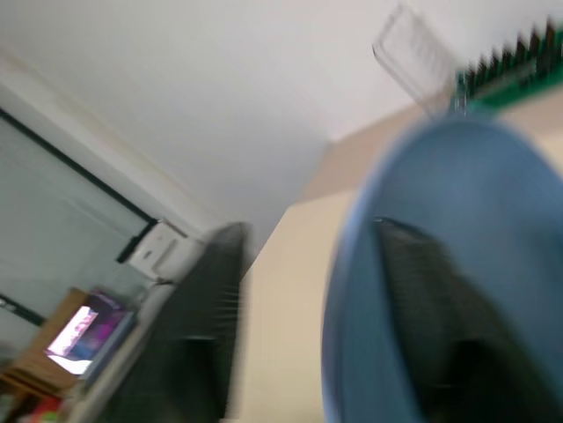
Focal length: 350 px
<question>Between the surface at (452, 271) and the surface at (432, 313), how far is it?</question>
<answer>0.4 inches.</answer>
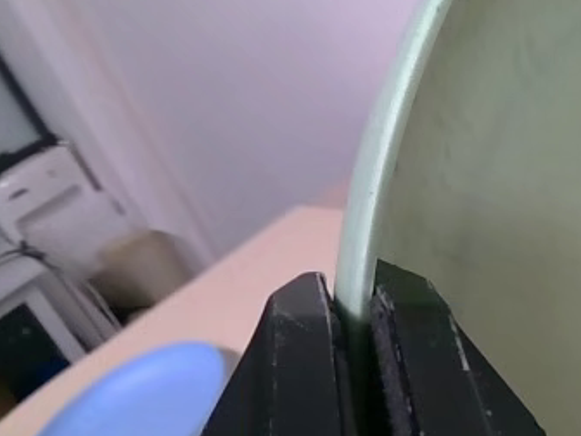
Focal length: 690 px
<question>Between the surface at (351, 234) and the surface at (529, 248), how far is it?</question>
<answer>2.3 inches.</answer>
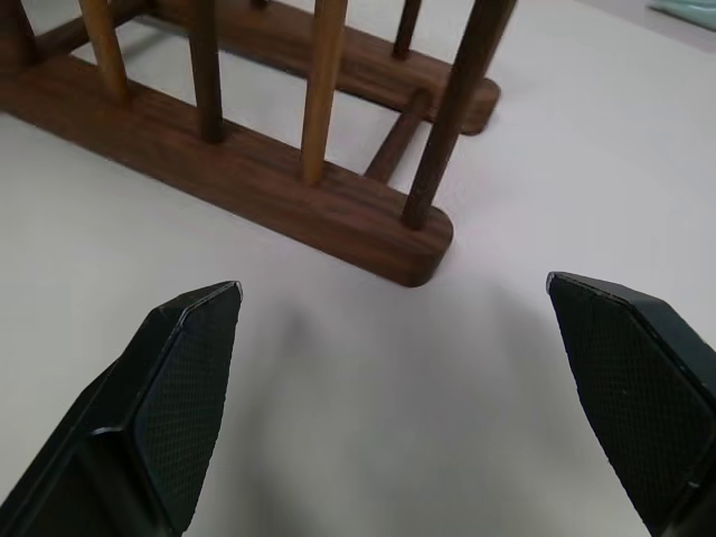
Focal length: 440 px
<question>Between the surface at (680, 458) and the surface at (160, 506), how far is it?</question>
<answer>2.9 inches.</answer>
